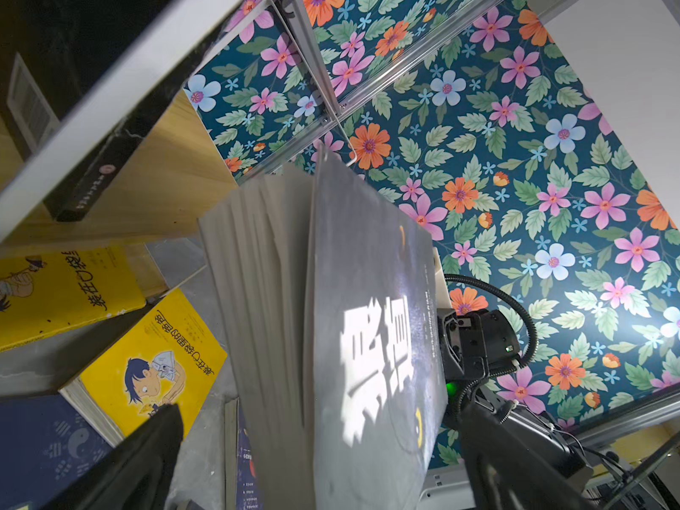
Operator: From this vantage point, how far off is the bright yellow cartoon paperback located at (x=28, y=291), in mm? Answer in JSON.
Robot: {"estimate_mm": 237}
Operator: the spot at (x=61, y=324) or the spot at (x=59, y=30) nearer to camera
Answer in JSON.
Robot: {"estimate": "spot at (x=59, y=30)"}
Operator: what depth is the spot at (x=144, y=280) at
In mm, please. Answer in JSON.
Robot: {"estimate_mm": 371}
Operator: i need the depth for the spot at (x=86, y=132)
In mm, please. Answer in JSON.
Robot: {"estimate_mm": 79}
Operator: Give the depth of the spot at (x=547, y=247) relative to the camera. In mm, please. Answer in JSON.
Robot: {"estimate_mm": 766}
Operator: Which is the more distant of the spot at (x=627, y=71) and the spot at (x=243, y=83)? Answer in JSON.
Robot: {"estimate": "spot at (x=627, y=71)"}
